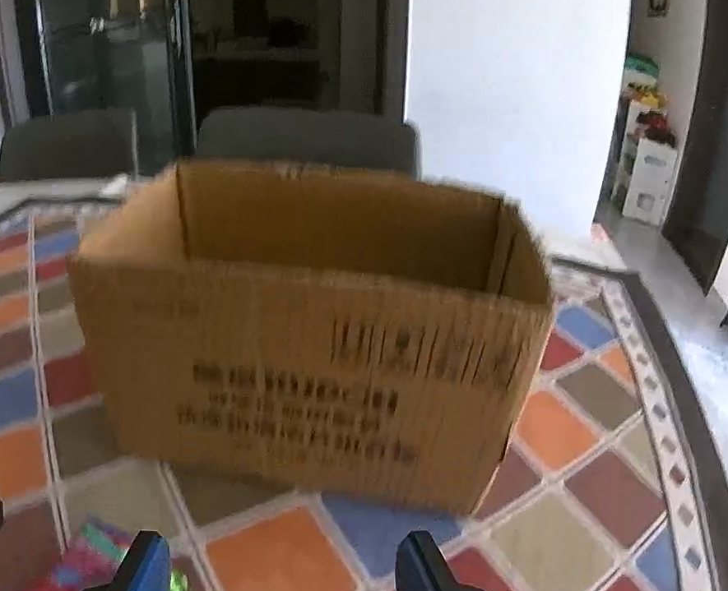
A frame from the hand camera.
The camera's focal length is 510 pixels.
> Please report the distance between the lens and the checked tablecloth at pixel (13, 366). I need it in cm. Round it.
37
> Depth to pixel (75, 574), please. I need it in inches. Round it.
8
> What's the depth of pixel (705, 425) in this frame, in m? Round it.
0.38
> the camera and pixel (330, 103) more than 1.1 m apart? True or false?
True
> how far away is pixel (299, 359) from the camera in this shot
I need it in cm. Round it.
23
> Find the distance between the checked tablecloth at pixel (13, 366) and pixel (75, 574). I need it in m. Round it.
0.24
